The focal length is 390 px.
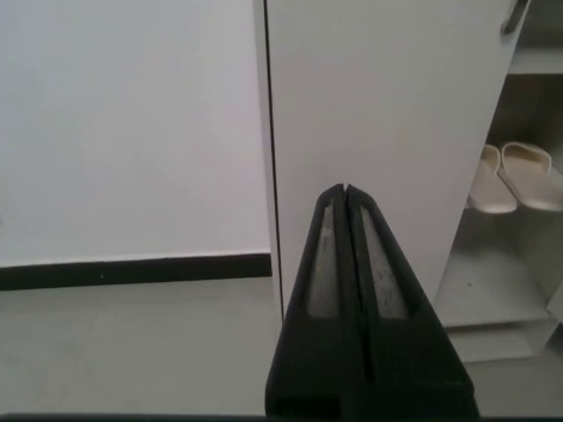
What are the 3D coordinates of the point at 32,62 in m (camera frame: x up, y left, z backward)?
(0.208, 0.347, -0.578)

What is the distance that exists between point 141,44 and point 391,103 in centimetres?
38.5

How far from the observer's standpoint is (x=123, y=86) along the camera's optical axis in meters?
0.599

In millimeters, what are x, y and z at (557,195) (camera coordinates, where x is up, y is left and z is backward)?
(22, -379, -507)

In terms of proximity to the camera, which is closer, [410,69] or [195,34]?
[410,69]

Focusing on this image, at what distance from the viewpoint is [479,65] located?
33.8 cm

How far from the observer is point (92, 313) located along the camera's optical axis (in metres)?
0.795

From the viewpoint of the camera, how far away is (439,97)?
35.5 centimetres

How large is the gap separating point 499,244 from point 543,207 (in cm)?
24.8

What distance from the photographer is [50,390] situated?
690 millimetres

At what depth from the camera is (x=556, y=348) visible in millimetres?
690

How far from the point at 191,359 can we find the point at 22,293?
404 mm

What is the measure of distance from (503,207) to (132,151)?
56.8 cm

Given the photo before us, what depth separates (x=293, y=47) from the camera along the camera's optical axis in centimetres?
32.0

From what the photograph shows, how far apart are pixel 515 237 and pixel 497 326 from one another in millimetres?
172

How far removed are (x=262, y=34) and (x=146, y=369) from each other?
0.616 metres

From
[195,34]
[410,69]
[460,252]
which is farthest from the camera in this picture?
[460,252]

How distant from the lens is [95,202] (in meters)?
0.723

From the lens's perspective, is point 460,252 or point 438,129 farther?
point 460,252

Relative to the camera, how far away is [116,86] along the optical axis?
1.964 feet

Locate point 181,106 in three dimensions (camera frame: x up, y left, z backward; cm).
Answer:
(16.0, 15.3, -61.8)

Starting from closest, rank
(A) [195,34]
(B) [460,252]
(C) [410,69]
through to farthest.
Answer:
1. (C) [410,69]
2. (A) [195,34]
3. (B) [460,252]
